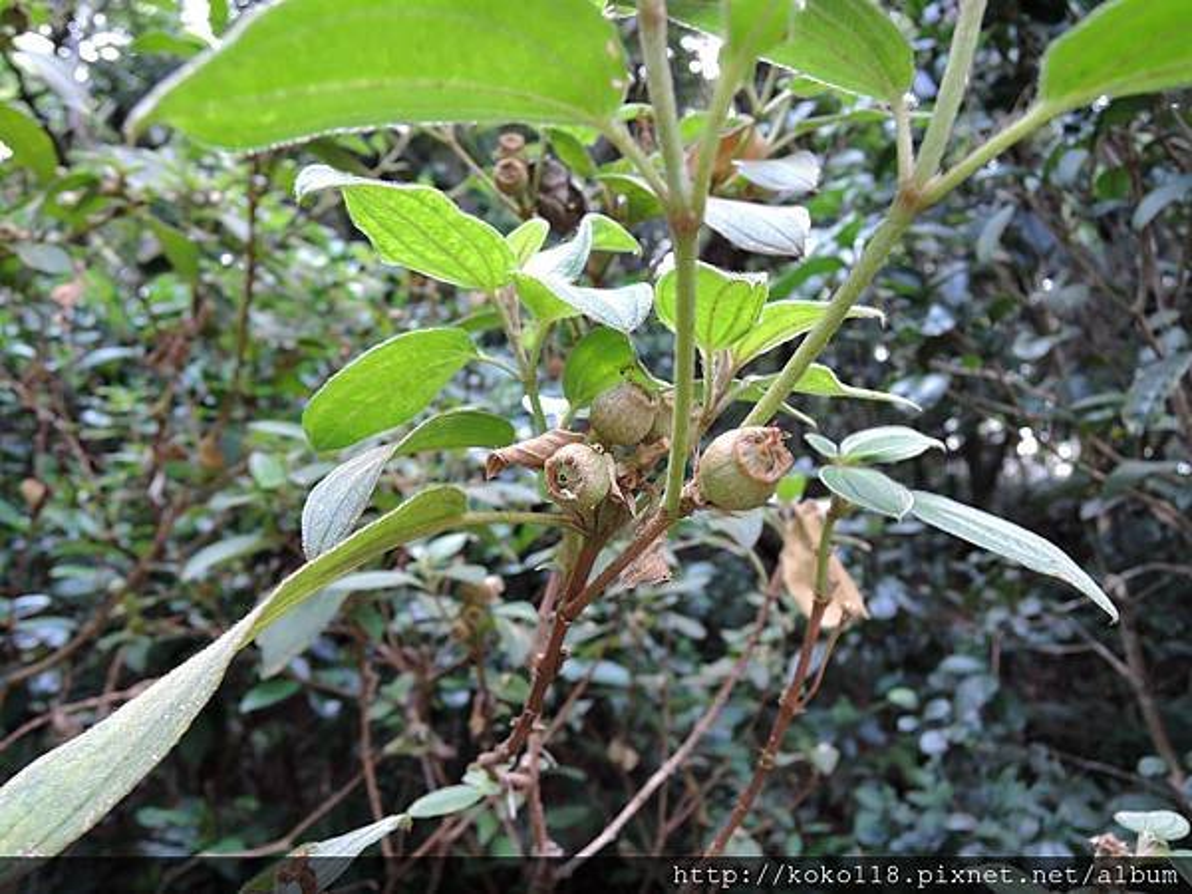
The unripe fruit at column 744, row 467 has a width of 1.1 centimetres.
The true length of the broad green leaf at column 418, row 229, not its pixel size, is 3.5 centimetres.
From the dried brown leaf at column 531, row 451 to the plant stem at column 791, row 692 it is 8.5 centimetres.
